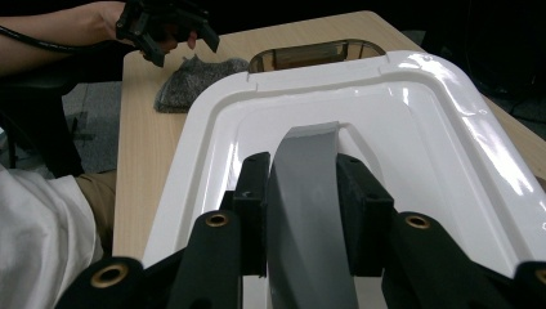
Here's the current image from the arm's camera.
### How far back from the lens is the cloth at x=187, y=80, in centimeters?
46 cm

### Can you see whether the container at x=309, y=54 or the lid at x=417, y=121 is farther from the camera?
the container

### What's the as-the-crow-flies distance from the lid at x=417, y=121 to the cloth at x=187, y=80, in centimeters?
39 cm

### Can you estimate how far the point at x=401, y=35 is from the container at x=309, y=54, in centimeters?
39 cm

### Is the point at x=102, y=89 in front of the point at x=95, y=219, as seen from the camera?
no

